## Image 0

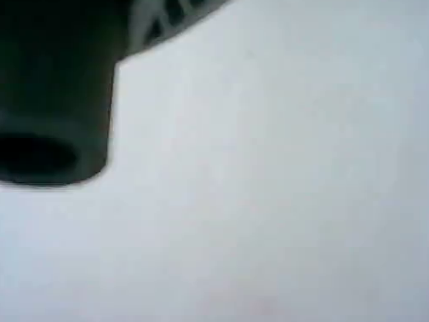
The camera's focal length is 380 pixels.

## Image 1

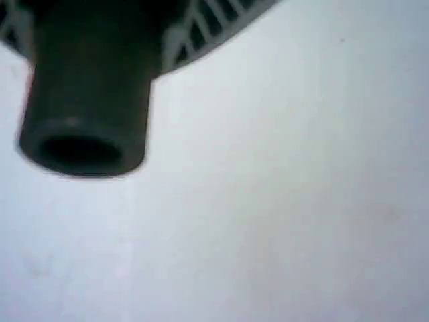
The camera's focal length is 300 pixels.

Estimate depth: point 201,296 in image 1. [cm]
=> Looking through the camera, point 201,296 in image 1 is about 26.2 cm away.
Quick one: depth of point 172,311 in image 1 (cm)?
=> By my estimate, point 172,311 in image 1 is 26.0 cm from the camera.
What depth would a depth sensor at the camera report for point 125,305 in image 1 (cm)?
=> Relative to the camera, point 125,305 in image 1 sits at a depth of 26.1 cm.
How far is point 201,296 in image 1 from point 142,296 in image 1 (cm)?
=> The distance from point 201,296 in image 1 to point 142,296 in image 1 is 5.1 cm.
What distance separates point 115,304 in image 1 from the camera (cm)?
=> Point 115,304 in image 1 lies at roughly 26.1 cm from the camera.
